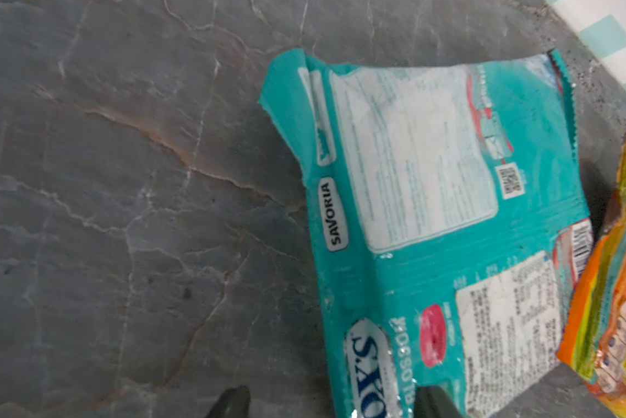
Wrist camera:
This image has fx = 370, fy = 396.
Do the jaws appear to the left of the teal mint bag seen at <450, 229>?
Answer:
Yes.
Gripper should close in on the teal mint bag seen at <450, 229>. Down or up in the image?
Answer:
up
